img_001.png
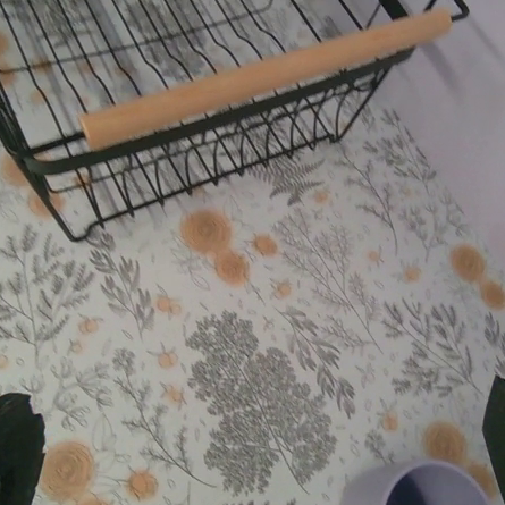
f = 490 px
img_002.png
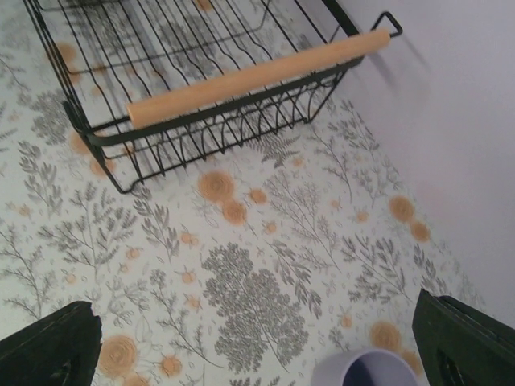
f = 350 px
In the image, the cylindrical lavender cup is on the right.
